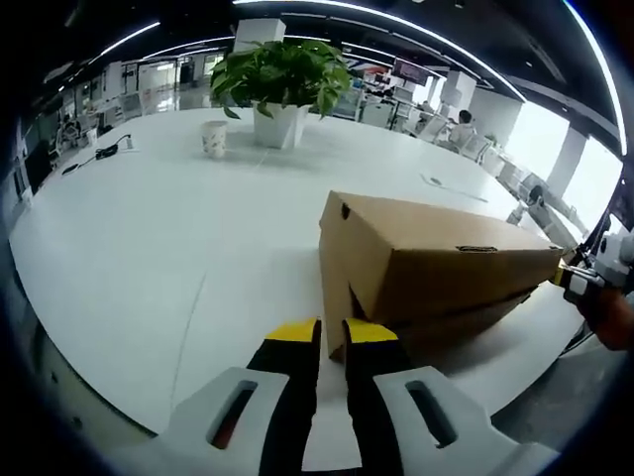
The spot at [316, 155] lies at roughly 53 cm from the camera.
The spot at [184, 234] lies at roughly 25 cm from the camera.
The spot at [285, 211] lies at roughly 33 cm from the camera.
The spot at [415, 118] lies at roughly 429 cm from the camera.
